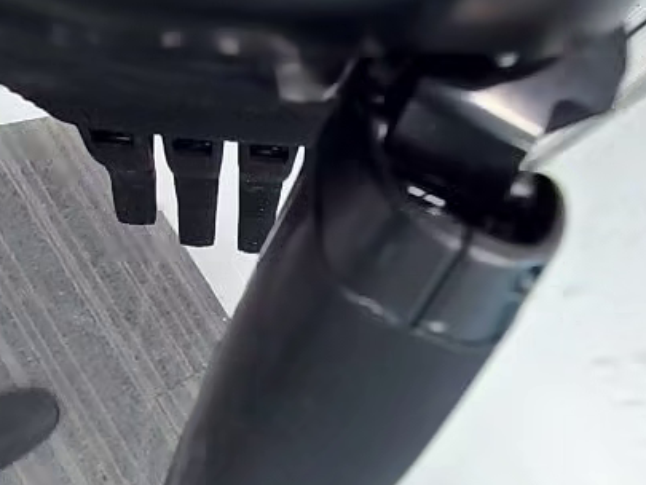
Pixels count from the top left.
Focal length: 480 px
Please identify which of the surface at x=480, y=110 and the surface at x=624, y=307 is nearest the camera.
[A] the surface at x=480, y=110
[B] the surface at x=624, y=307
=> A
Please compute the straight-line distance between the surface at x=619, y=158 and the surface at x=480, y=110.
[A] 16 cm
[B] 29 cm
=> B
Guess how far the surface at x=136, y=219 is from the lens.
[A] 16 cm
[B] 33 cm
[C] 49 cm
[D] 23 cm
=> A
For my depth test, please say which of the surface at x=619, y=158 and the surface at x=535, y=70 is the farther object.
[A] the surface at x=619, y=158
[B] the surface at x=535, y=70
=> A
